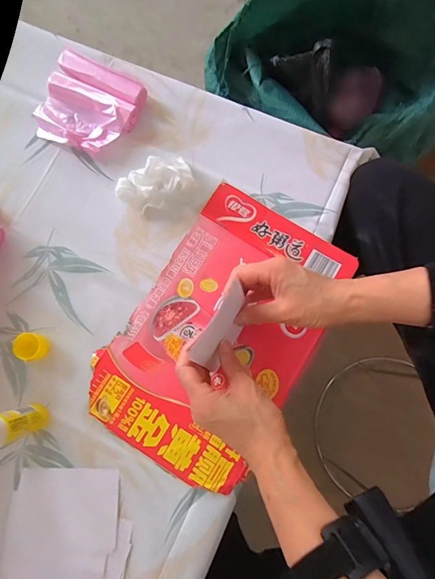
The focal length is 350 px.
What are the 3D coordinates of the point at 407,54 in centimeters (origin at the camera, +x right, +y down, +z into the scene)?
(27.9, -34.7, 53.0)

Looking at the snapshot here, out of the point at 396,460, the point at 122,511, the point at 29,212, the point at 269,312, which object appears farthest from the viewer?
the point at 396,460

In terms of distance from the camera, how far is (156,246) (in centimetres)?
43.5

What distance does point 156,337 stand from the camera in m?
0.414

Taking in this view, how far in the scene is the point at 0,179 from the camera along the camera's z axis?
44.2 centimetres

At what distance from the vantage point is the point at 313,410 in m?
0.858

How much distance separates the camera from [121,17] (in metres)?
1.001

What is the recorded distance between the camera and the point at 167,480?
389 millimetres

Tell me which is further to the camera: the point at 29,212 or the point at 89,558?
the point at 29,212

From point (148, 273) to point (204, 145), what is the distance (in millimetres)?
181

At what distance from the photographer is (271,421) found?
12.12 inches

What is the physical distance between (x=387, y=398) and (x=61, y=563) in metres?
0.735

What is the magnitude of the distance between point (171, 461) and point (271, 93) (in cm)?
51.9

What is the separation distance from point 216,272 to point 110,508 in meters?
0.287

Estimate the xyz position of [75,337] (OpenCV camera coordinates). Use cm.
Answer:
(-16.9, 5.7, 41.7)

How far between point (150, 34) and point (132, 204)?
2.780 feet

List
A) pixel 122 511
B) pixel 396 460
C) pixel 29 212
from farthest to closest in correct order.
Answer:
pixel 396 460
pixel 29 212
pixel 122 511

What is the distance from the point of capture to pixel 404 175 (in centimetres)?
41.1

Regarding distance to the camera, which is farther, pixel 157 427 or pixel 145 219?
pixel 145 219

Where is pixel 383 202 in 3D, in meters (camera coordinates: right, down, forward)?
(0.189, -0.099, 0.408)

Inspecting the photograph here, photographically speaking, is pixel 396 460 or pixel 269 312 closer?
pixel 269 312

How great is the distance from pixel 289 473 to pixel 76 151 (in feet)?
1.431

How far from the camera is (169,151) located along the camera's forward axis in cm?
45.5
